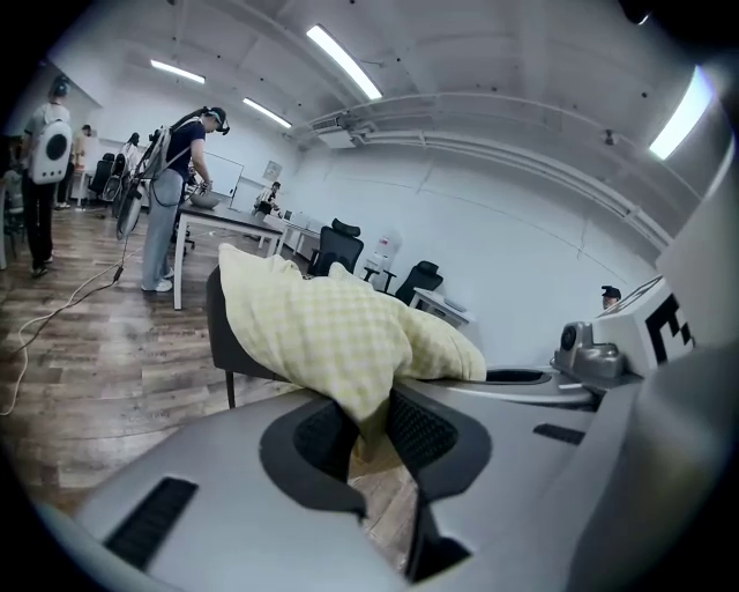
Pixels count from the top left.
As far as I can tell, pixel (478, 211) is seven feet from the camera.
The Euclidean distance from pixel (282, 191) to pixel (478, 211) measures seventeen feet.
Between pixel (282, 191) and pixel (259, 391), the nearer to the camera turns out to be pixel (259, 391).
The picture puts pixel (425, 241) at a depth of eight feet.
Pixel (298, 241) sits thirteen feet from the camera.
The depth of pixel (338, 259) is six feet.
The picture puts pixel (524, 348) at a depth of five feet.
